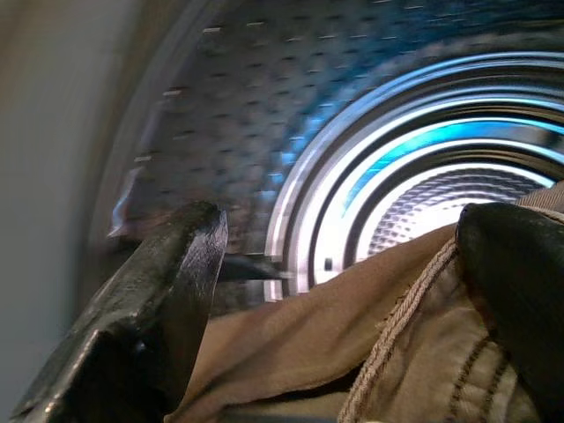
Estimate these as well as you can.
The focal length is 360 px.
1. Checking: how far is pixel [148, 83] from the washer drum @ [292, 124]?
255 mm
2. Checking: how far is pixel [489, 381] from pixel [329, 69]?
443 mm
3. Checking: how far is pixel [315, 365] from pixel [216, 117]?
330 mm
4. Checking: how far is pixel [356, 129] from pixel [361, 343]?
463 mm
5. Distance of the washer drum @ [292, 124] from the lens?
501 mm
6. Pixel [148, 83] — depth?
277 mm
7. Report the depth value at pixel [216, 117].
389 mm
